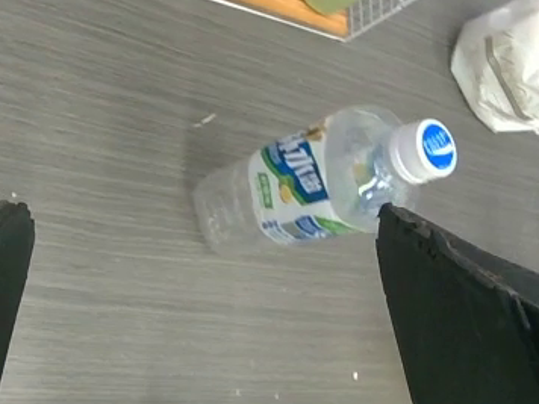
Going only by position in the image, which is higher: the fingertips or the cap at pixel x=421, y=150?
The cap at pixel x=421, y=150 is higher in the image.
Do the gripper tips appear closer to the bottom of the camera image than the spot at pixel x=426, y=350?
No.
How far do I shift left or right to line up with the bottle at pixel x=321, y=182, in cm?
For the bottle at pixel x=321, y=182: 6.2 centimeters to the right.
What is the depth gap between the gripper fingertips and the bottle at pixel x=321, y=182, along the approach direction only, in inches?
4.3 inches forward.
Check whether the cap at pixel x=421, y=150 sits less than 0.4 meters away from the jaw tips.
Yes
